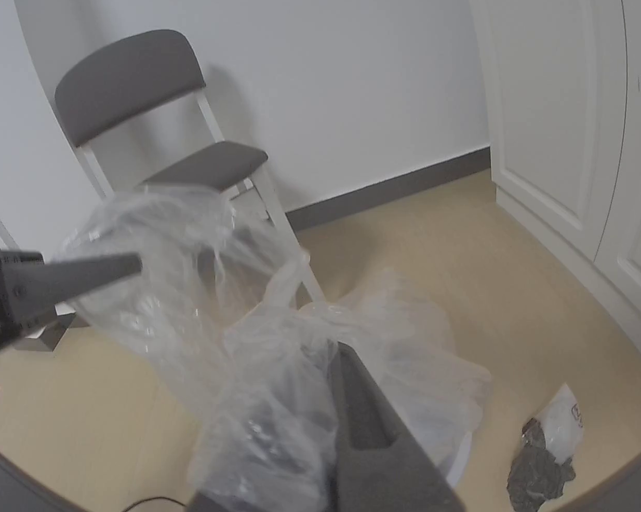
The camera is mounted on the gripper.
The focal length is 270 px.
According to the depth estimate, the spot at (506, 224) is six hundred sixty-nine millimetres from the camera.
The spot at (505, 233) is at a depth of six hundred forty-nine millimetres.
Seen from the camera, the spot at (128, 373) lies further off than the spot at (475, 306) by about one hundred sixty-five millimetres.
